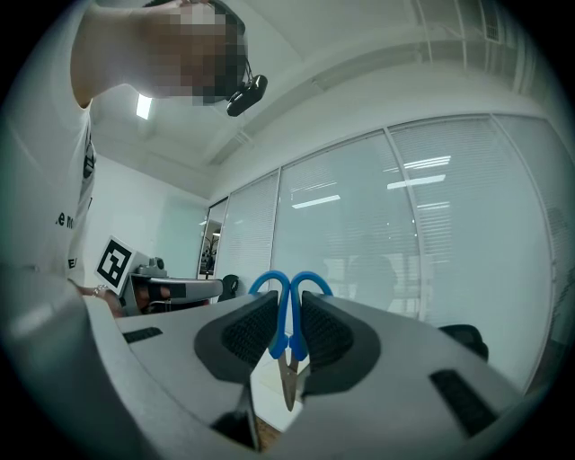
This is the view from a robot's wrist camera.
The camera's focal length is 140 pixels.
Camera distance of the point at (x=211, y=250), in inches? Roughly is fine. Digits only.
90
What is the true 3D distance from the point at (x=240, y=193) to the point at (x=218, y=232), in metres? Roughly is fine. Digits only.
0.81
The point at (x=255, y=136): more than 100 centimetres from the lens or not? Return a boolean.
True
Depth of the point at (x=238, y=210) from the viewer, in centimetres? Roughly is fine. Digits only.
166
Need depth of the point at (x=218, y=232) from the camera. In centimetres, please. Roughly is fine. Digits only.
211
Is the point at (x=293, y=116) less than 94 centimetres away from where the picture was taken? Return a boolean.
False
